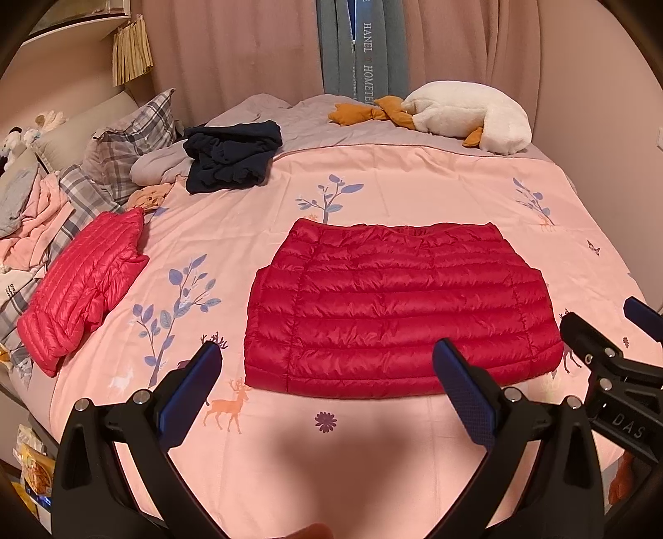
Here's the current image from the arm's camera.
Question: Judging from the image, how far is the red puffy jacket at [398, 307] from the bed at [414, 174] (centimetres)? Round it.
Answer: approx 51cm

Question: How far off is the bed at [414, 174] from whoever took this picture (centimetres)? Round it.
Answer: Roughly 65cm.

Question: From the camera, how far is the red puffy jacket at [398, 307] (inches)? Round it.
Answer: Somewhere near 11in.

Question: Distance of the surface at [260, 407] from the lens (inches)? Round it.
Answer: It's 11in away.

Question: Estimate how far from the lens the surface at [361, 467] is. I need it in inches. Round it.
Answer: Approximately 9in.

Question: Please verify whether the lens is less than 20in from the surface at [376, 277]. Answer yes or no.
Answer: Yes.

